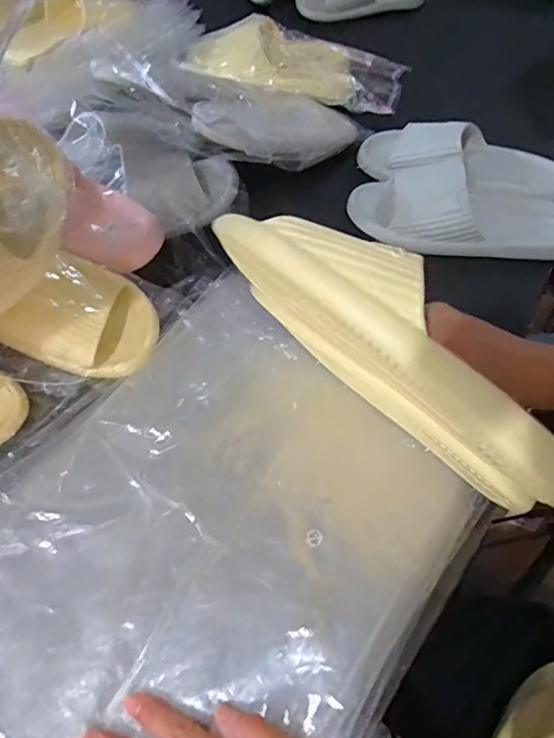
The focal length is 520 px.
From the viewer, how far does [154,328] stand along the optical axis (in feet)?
1.624

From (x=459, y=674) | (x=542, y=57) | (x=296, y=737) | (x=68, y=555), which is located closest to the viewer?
(x=296, y=737)

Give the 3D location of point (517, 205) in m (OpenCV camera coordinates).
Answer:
(0.284, -0.193, 0.581)

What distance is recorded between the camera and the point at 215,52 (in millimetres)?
782

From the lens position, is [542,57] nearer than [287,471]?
No

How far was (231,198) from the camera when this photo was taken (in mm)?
617

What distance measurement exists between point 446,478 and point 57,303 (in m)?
0.354

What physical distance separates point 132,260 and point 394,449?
0.310 meters

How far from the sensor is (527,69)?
1.002 m

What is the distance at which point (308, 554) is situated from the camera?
39.5 cm

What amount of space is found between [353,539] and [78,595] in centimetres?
20.0

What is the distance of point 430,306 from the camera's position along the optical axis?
1.194 ft

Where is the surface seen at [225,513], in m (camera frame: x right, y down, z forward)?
(-0.039, 0.111, 0.409)

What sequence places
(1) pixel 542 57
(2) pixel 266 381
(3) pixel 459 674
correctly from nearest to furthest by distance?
(2) pixel 266 381
(3) pixel 459 674
(1) pixel 542 57

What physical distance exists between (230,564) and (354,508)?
0.103 metres

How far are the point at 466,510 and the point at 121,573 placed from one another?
10.20 inches

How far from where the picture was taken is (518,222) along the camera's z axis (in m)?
0.574

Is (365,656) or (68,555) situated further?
(68,555)

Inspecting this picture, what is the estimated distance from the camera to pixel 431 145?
2.061 feet

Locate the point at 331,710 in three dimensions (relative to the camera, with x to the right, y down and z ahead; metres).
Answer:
(0.036, 0.219, 0.339)

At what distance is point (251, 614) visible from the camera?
1.221 ft

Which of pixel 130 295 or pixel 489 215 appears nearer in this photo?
pixel 130 295

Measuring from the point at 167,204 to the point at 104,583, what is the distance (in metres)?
0.380
